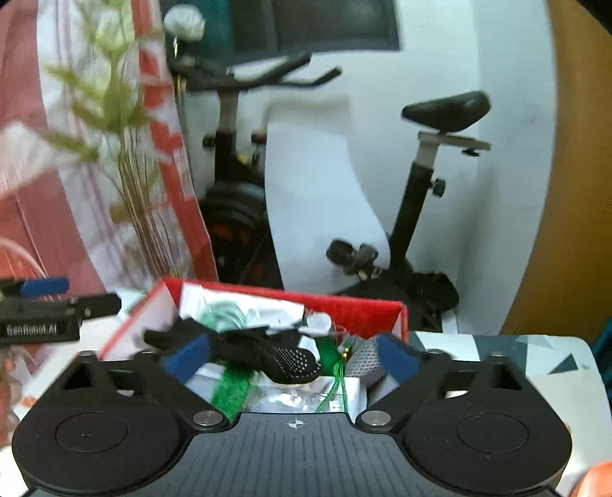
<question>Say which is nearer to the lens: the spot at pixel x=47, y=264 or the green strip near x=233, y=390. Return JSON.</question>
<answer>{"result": "green strip near x=233, y=390"}</answer>
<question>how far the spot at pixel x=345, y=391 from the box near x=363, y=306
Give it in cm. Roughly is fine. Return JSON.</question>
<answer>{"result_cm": 9}</answer>
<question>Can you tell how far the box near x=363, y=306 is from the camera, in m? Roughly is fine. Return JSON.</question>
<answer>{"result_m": 0.29}</answer>
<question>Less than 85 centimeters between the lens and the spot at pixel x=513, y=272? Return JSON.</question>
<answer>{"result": true}</answer>
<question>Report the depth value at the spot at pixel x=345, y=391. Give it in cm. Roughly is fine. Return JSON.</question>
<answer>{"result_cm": 23}</answer>
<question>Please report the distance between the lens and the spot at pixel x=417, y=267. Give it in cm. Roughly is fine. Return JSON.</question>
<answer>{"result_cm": 116}</answer>
